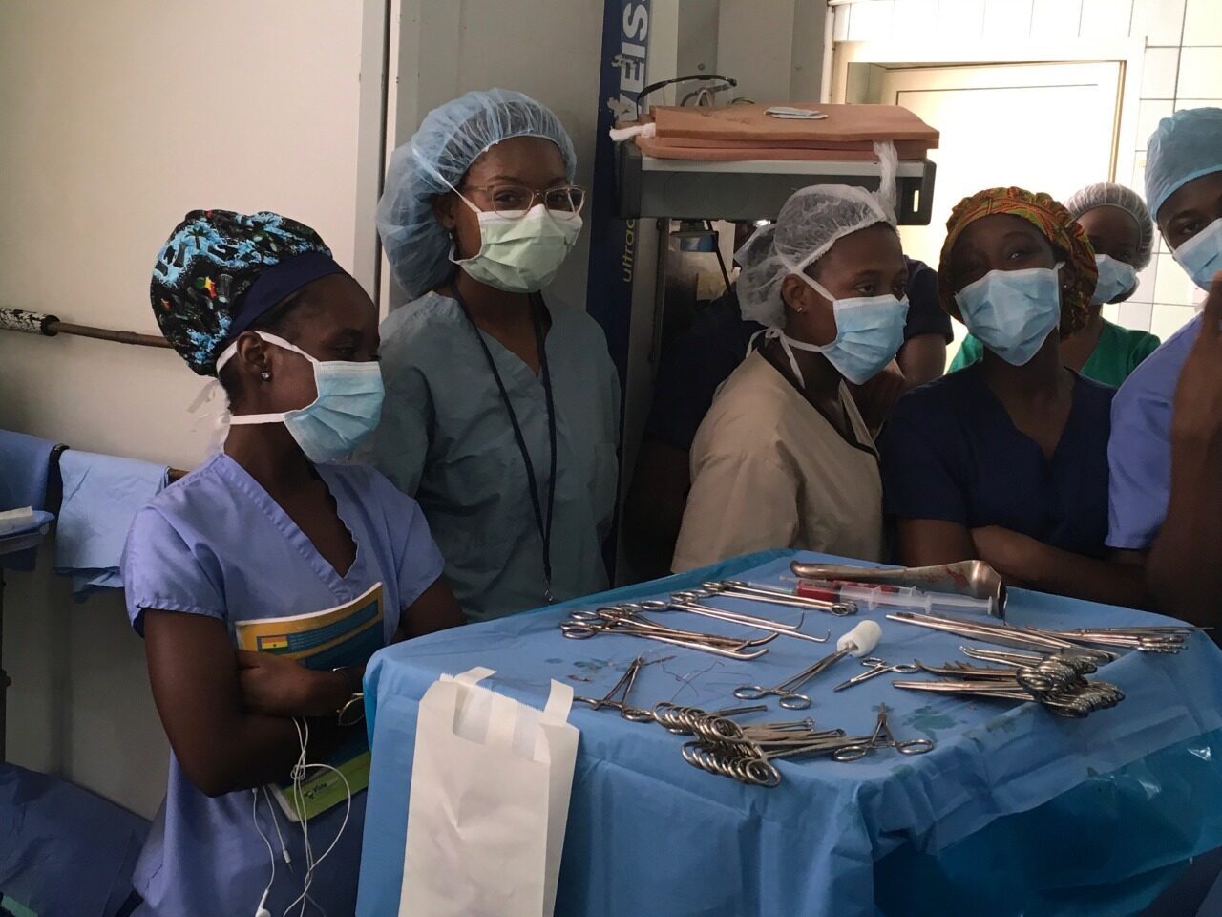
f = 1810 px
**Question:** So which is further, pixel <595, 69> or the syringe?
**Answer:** Pixel <595, 69> is the more distant one.

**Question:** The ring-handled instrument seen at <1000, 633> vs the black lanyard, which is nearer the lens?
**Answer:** Should be the ring-handled instrument.

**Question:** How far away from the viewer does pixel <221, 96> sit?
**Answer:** The camera is 238 cm from pixel <221, 96>.

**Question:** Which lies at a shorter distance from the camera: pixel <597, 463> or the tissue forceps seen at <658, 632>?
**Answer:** That's the tissue forceps seen at <658, 632>.

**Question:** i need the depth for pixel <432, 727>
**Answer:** About 152 cm from the camera.

